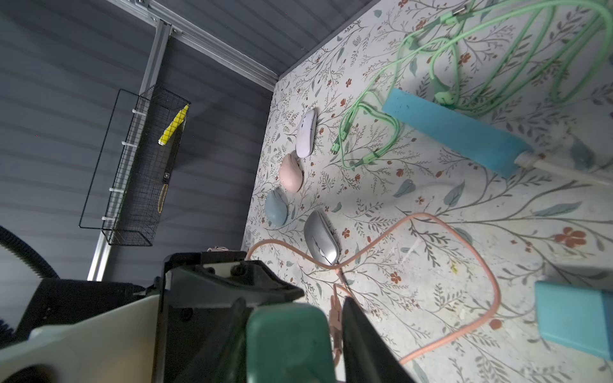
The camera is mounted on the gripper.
Q1. The silver mouse at 321,240 — how long is it? Give it in centimetres.
A1. Estimated 9.8 centimetres.

Q2. How far away from the viewer does the pink plug at 335,314 sit? Give it in centimetres.
A2. 35.6 centimetres from the camera.

Q3. The blue mouse at 276,206 is how far from the camera? Give it in centimetres.
A3. About 54.5 centimetres from the camera.

Q4. Compute the depth of the silver mouse at 321,240 in camera coordinates. Give it in centimetres.
A4. Around 39.6 centimetres.

